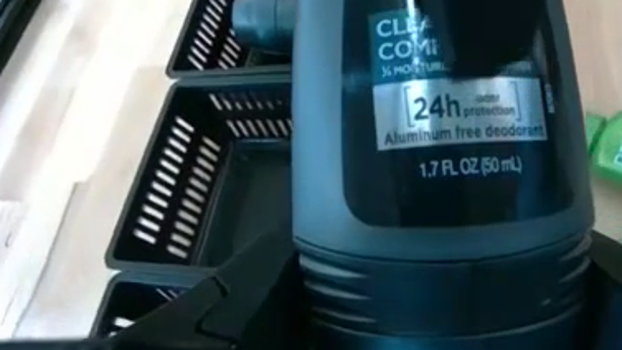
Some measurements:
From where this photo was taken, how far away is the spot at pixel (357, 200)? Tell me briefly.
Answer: 2.9 inches from the camera.
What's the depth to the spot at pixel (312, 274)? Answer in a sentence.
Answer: Its depth is about 3.1 inches.
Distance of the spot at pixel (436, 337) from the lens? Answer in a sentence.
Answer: That's 2.8 inches.
